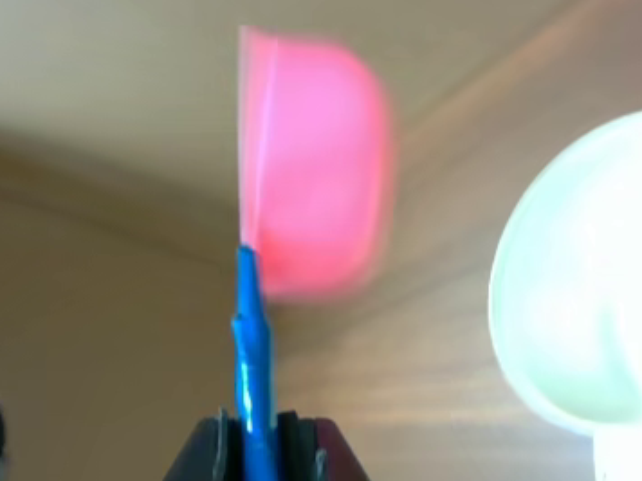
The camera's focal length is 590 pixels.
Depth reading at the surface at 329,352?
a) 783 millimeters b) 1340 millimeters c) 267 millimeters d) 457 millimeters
a
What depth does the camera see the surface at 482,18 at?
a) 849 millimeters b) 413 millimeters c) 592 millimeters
c
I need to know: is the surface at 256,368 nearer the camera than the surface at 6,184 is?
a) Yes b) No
a
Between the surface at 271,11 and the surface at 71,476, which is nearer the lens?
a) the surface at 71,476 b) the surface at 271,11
b
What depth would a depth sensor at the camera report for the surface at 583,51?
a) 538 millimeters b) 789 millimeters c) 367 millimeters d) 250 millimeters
a
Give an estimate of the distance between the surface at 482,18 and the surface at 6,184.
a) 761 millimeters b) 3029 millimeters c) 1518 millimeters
a
